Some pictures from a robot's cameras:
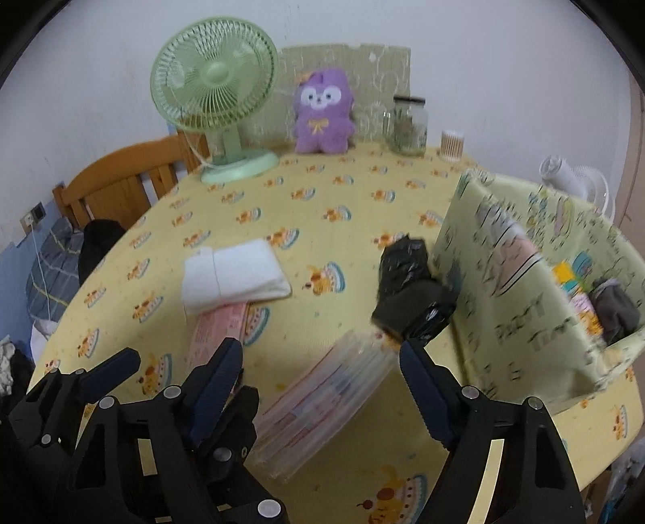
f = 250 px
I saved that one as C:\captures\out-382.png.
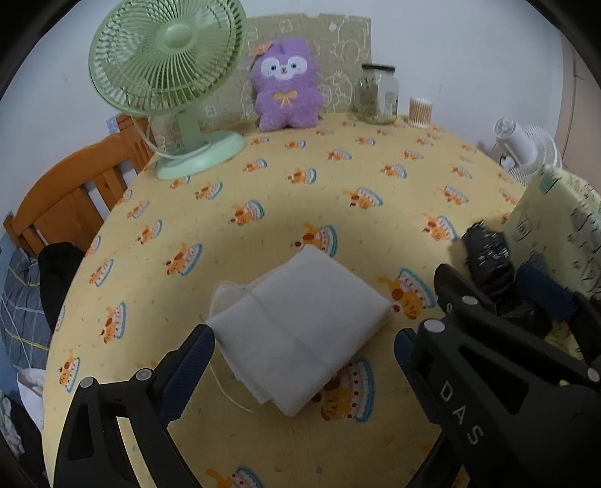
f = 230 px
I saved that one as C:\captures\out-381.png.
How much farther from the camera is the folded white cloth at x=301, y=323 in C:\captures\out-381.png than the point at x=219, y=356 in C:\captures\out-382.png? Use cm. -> 2.4 centimeters
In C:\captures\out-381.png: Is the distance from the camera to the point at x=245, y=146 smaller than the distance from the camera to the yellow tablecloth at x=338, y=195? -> No
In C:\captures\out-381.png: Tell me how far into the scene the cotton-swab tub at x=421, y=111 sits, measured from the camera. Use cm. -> 38.9 centimeters
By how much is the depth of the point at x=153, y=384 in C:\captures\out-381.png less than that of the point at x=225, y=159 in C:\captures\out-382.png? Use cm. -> 39.6 centimeters
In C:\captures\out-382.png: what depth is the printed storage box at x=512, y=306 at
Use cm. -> 9.1 centimeters
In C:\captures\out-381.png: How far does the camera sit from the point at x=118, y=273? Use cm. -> 18.0 centimeters
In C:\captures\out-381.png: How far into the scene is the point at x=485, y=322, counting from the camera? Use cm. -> 6.1 centimeters
